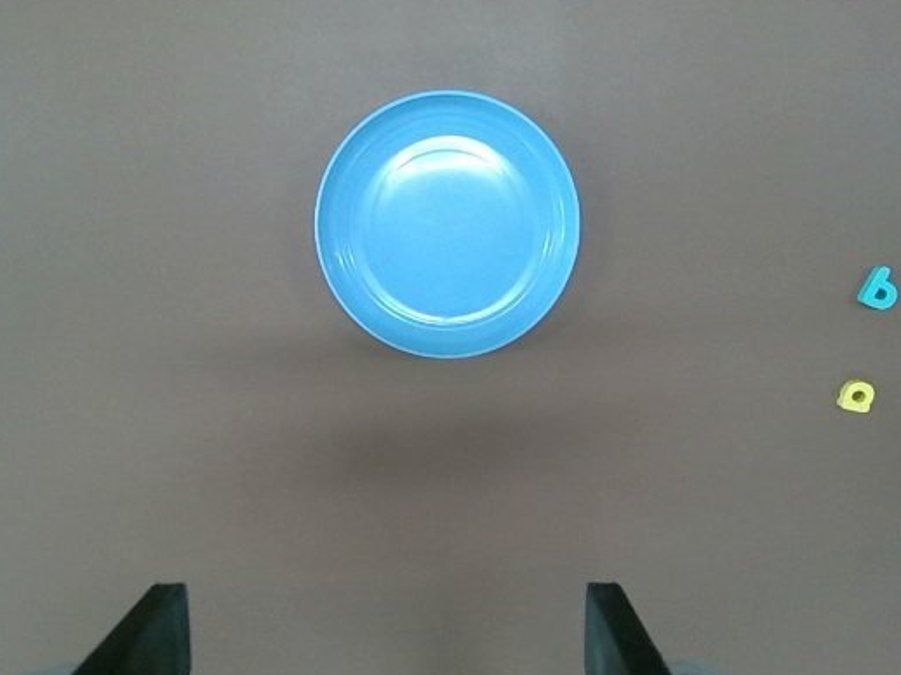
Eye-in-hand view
sideways move needed to align with the blue plate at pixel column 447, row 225 in centimeters? Roughly is fine. Format: JSON Count right as positive.
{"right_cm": 2}
Along the approach axis only, how far from the fingertips to the blue plate in centimeters? Roughly is fine. Format: JSON
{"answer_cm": 37}
